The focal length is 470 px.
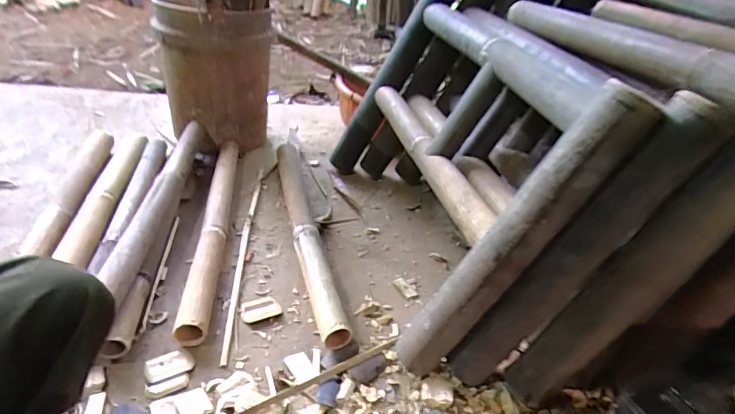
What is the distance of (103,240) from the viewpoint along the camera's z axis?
2.790 feet

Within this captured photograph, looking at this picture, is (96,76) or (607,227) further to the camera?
(96,76)

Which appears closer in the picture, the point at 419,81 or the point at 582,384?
the point at 582,384

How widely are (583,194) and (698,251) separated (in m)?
0.154

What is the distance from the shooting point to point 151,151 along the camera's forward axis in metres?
1.164

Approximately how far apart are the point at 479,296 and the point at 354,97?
0.804 metres

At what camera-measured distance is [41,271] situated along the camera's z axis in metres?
0.432

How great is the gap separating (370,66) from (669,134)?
179.4 centimetres

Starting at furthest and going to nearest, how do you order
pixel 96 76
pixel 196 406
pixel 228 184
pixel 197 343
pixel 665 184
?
1. pixel 96 76
2. pixel 228 184
3. pixel 197 343
4. pixel 196 406
5. pixel 665 184

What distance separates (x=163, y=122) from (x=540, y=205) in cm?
125.0

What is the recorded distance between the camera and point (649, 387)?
25.62 inches

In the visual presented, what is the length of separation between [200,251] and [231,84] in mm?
522

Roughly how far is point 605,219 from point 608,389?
1.031 feet

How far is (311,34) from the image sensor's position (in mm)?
2715

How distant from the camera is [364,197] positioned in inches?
45.26

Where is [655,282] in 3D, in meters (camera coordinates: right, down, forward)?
(0.369, 0.096, 0.605)

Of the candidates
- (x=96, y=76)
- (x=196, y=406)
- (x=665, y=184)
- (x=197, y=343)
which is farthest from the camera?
(x=96, y=76)

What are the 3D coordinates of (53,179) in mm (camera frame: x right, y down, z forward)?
(-715, -63, 1073)

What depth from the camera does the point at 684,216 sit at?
57.0 cm

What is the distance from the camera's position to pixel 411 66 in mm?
1164

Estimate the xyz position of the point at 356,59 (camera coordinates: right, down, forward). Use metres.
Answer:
(-0.061, -0.791, 2.528)

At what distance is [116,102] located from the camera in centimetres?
145.9

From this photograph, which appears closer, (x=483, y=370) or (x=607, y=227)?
(x=607, y=227)
